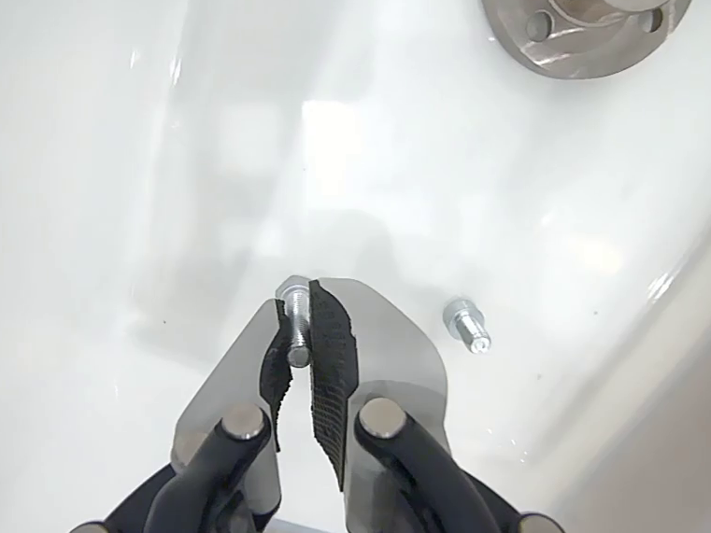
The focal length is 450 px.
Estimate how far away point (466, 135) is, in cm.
12.9
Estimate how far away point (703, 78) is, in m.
0.12
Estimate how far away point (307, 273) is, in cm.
14.8
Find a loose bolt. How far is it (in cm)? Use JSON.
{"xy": [464, 324], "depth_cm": 15.0}
